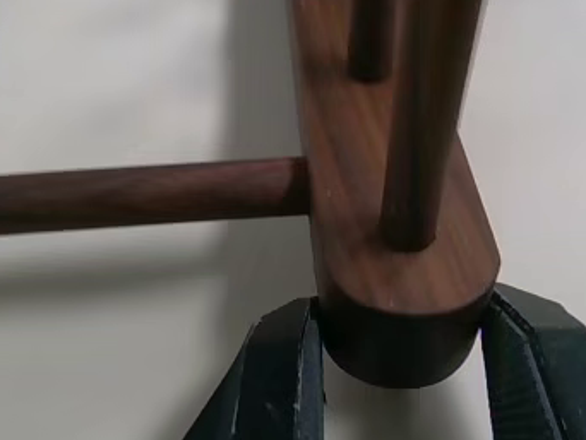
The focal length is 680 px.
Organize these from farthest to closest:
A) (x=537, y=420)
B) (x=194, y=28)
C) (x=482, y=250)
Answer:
(x=194, y=28), (x=482, y=250), (x=537, y=420)

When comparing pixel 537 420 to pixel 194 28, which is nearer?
pixel 537 420

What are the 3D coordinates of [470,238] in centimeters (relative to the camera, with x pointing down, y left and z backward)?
(0.3, -2.4, -9.1)

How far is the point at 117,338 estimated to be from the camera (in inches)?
4.56

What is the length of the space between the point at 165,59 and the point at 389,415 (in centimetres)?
10.4

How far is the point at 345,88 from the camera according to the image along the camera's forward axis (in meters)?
0.116

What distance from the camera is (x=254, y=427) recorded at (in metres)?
0.070

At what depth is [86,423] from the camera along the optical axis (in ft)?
0.349

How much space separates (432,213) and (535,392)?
2.7 cm

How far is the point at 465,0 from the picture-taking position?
0.216 feet

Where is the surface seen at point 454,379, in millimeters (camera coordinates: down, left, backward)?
(26, -26, -107)

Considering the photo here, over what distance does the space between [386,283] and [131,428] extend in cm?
4.8

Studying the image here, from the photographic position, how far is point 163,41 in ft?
0.562

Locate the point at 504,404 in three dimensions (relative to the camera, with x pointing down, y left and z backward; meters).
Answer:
(0.023, -0.026, -0.081)

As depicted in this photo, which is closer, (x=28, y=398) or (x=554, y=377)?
(x=554, y=377)

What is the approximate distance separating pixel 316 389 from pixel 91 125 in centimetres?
9.2

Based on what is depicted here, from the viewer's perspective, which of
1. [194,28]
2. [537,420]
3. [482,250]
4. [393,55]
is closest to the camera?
[537,420]

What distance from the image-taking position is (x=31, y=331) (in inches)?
4.65

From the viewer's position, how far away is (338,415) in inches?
4.16

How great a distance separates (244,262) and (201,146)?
0.107ft

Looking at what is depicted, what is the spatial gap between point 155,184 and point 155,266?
0.072 ft

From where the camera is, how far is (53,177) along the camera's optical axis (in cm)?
11.2

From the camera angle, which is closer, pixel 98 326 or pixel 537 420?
pixel 537 420
